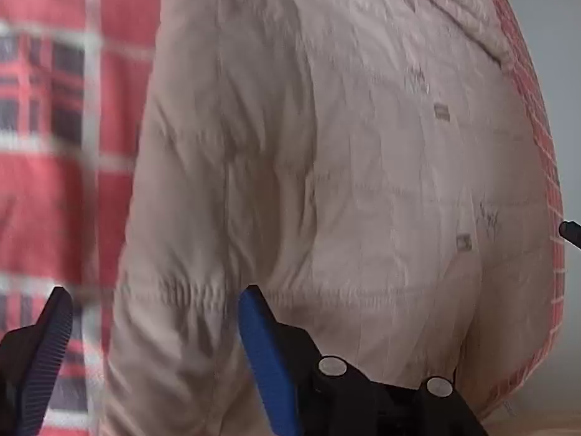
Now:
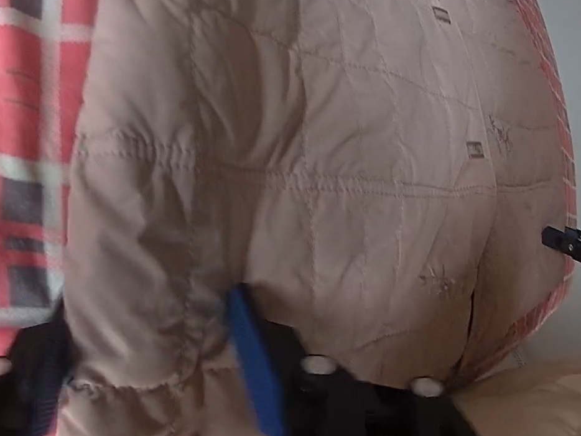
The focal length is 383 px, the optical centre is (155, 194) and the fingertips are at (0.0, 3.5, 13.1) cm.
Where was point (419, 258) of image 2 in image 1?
[406, 351]
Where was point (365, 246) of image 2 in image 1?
[359, 349]
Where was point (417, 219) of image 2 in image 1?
[406, 318]
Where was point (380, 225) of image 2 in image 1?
[373, 330]
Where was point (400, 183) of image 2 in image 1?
[393, 290]
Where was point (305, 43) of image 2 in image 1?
[319, 170]
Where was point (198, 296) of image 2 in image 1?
[218, 407]
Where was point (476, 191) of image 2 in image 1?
[462, 281]
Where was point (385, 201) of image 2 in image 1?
[379, 308]
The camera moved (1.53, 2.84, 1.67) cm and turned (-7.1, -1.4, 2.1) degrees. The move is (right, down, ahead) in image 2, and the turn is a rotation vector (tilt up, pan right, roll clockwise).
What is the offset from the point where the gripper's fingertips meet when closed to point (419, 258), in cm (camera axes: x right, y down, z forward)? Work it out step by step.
Same point in image 1: (406, 351)
Lens distortion: too large to triangulate
Depth ~ 15.2 cm
Right of the camera ~ 12.8 cm
Down from the camera ~ 3.1 cm
Offset = (right, down, depth) - fingertips = (12.8, 3.1, 15.2) - (0.0, 3.5, 13.1) = (12.8, -0.4, 2.1) cm
Between the fingers? no
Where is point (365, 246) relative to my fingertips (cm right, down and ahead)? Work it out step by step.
Same point in image 1: (359, 349)
Lens distortion: too large to triangulate
Depth ~ 14.0 cm
Right of the camera ~ 8.7 cm
Down from the camera ~ 2.2 cm
Offset = (right, down, depth) - fingertips = (8.7, 2.2, 14.0) - (0.0, 3.5, 13.1) = (8.7, -1.3, 0.9) cm
Between the fingers? no
